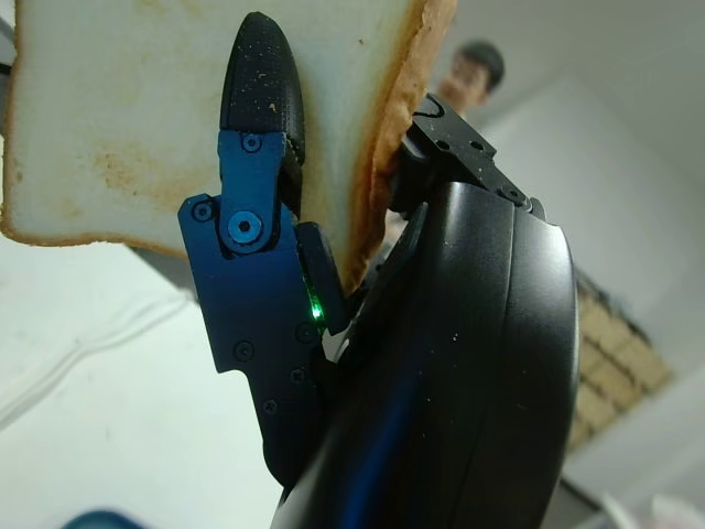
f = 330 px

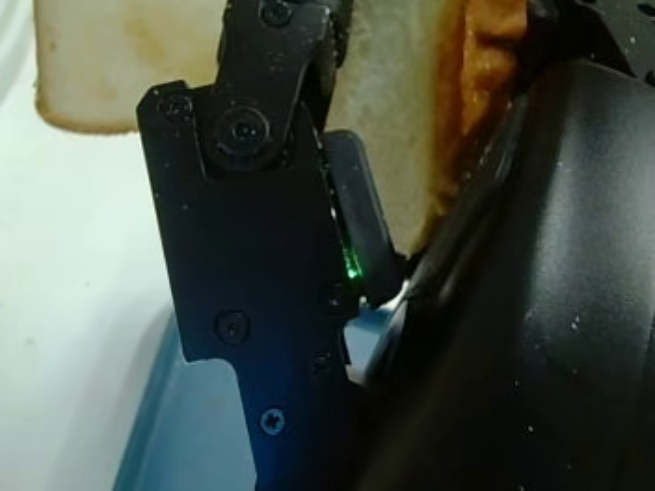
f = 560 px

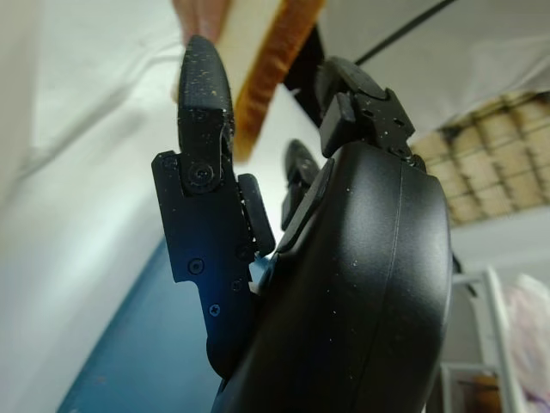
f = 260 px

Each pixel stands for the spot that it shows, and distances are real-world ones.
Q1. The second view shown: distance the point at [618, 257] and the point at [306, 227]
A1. 4 centimetres

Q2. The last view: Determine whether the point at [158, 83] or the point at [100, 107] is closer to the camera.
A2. The point at [100, 107]

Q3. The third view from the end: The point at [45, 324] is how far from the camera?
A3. 37 centimetres

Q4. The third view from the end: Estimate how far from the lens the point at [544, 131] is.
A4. 280 centimetres

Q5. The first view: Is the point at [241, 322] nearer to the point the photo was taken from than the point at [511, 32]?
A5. Yes

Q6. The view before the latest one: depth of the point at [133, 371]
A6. 22 centimetres

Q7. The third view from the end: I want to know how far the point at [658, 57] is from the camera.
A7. 230 centimetres

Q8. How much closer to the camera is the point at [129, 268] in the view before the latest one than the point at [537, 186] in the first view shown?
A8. 265 centimetres

